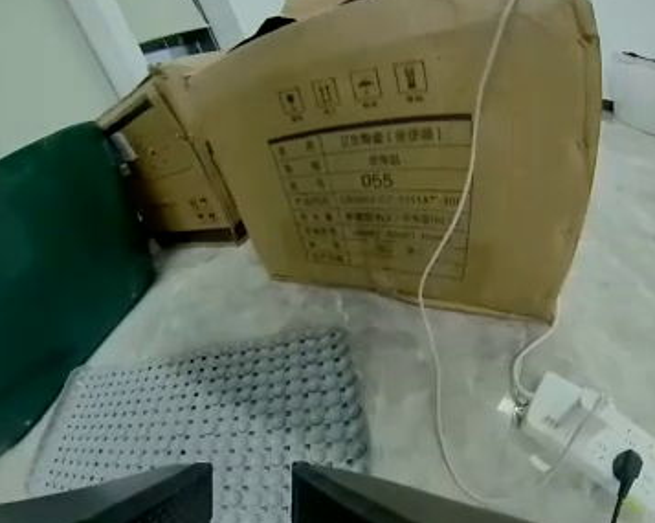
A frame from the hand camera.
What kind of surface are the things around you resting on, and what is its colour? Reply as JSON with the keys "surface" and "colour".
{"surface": "floor", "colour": "light grey"}

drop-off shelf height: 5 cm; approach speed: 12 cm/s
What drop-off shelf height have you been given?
5 cm

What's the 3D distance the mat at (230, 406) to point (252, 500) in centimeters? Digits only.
15.5

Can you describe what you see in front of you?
I see a grey mat with raised bumps lying on the floor, with cardboard boxes standing behind it. A white cable hangs down in front of the larger box, and a white power strip with a black plug lies off to the right. Something dark green is at the left, and the dark tips of my gripper show at the bottom.

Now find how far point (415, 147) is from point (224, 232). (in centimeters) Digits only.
63.4

